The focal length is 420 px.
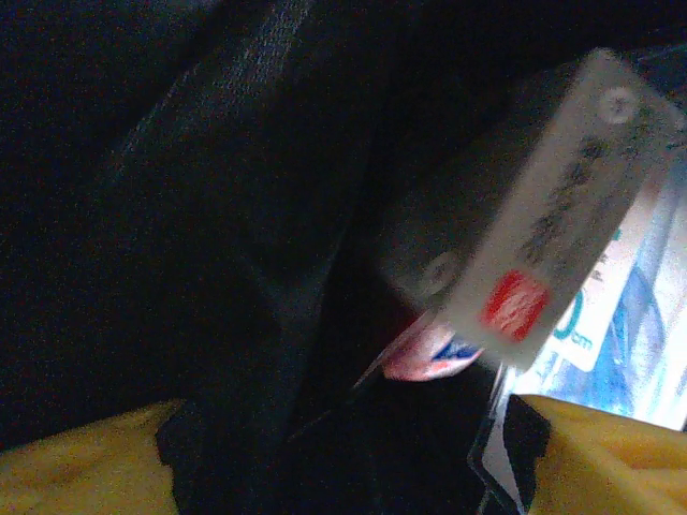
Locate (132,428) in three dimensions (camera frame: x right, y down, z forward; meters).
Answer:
(-0.039, 0.031, 0.076)

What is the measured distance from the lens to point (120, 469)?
64mm

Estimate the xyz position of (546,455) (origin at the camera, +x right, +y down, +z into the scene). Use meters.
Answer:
(0.037, 0.036, 0.076)

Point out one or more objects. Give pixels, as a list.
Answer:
- flat clear pack [537,247]

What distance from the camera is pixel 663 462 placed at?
67 millimetres

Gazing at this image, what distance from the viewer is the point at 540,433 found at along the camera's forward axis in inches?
3.06

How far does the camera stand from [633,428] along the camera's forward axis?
0.073m

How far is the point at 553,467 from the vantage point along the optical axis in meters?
0.074

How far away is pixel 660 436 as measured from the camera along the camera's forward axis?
70 millimetres

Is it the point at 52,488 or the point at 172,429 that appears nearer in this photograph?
the point at 52,488

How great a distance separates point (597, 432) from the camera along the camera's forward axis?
0.234 ft

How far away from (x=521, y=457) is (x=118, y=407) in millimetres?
91

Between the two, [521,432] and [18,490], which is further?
[521,432]

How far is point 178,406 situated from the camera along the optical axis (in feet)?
0.279

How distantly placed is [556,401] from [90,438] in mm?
88
